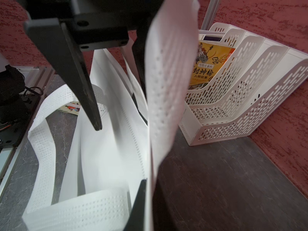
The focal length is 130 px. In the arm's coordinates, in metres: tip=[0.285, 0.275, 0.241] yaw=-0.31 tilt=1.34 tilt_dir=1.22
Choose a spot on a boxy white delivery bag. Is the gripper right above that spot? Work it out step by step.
Boxy white delivery bag: at (106, 155)
Where the gripper would land: (149, 187)
Error right in the image: about -0.043 m
Error up in the image: about 0.041 m
Image right, in the arm's axes = (cos(yaw), sin(yaw)) = (cos(-0.31), sin(-0.31)) = (0.952, -0.305)
Image up, in the arm's axes = (-sin(yaw), cos(yaw)) = (0.305, 0.952)
Move = error right * image right + error up * image up = -0.043 * (0.952, -0.305) + 0.041 * (0.305, 0.952) = (-0.028, 0.052) m
Target = tip + move = (0.285, 0.275) + (-0.028, 0.052) = (0.257, 0.327) m
Distance to move = sqrt((-0.028)^2 + 0.052^2) = 0.059 m
Lined up (within 0.02 m)? 0.059 >= 0.02, so no
